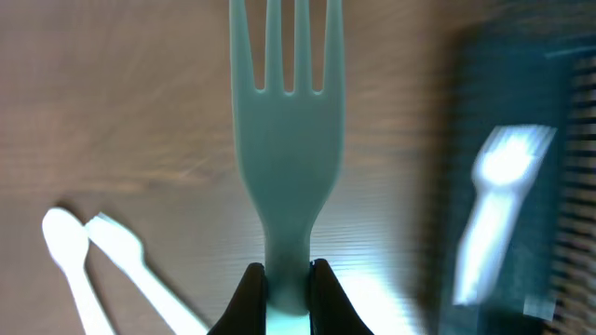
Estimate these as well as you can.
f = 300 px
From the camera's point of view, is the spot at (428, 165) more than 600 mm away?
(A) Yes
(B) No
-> B
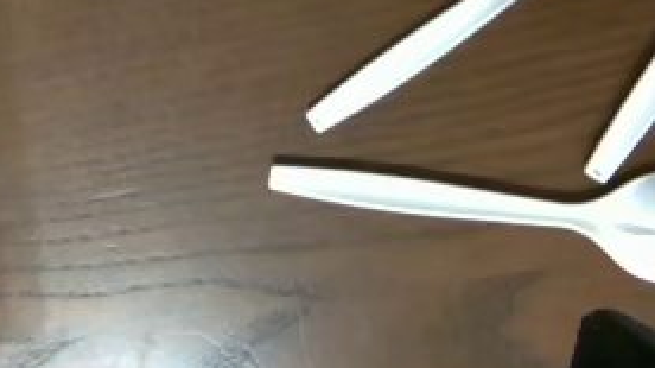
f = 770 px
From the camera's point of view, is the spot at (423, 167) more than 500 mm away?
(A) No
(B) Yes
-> A
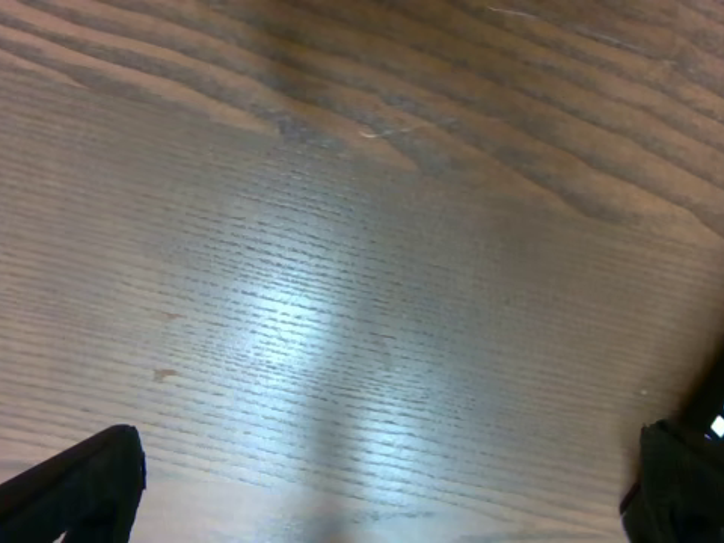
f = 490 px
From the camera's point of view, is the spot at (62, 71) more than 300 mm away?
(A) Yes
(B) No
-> B
